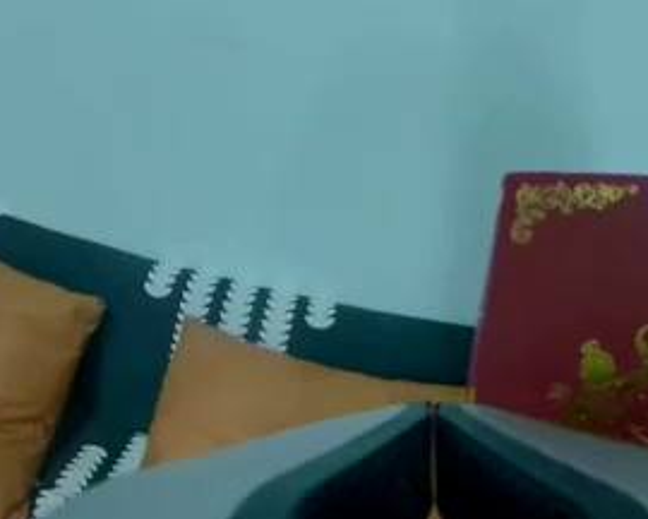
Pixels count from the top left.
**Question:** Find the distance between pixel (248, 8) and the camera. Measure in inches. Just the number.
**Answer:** 18.4

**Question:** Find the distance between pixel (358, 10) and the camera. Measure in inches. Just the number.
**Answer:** 17.7

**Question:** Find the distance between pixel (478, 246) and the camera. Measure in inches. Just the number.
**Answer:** 22.4

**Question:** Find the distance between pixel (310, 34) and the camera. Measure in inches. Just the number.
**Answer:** 18.6

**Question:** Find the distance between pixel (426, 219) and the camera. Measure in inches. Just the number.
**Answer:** 22.2

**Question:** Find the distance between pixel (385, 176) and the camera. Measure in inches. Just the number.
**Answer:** 21.4

